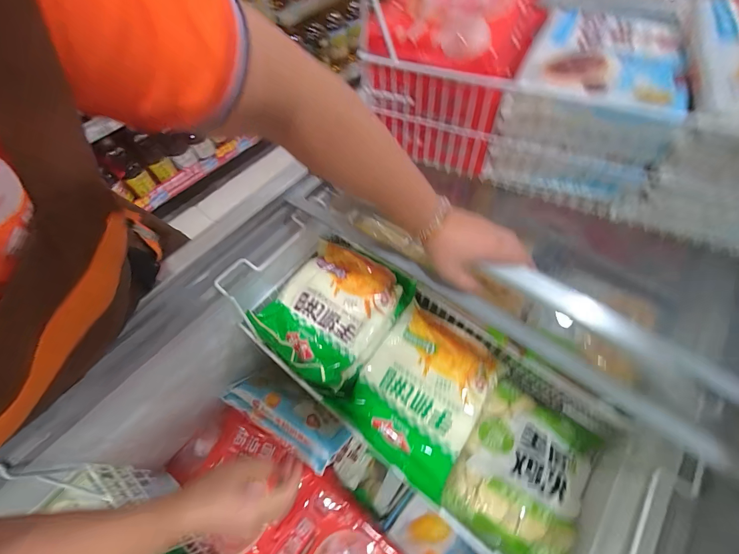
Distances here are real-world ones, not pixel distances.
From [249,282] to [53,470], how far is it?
0.365 meters

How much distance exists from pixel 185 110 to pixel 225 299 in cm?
37.4

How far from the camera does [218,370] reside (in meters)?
0.657

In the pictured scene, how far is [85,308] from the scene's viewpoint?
25.5 cm

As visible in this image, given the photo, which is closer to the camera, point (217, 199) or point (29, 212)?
point (29, 212)

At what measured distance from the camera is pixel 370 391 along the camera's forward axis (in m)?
0.552

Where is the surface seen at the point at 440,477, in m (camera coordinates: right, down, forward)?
(0.110, 0.312, 0.498)

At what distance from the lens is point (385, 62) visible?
45.6cm

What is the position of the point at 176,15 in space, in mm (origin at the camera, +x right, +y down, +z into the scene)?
(-110, -149, 183)

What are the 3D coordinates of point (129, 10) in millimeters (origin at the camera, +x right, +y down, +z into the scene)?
(-128, -142, 171)

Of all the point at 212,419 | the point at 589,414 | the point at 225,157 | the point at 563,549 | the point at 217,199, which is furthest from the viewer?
the point at 217,199

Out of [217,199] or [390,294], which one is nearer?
[390,294]

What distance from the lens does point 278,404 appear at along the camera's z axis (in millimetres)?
669

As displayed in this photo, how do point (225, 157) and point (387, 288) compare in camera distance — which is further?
point (225, 157)

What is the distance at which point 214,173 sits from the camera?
1.564 meters

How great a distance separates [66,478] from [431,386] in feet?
1.835

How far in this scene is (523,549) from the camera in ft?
1.491

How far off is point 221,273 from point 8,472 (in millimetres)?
344

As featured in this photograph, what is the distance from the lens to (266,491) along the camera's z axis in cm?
36.1

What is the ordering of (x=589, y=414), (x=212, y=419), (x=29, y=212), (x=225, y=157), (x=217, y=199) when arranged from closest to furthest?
(x=29, y=212) → (x=589, y=414) → (x=212, y=419) → (x=225, y=157) → (x=217, y=199)

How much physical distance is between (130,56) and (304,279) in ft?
1.554

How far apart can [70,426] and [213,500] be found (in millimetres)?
258

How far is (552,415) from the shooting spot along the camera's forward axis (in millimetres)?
573
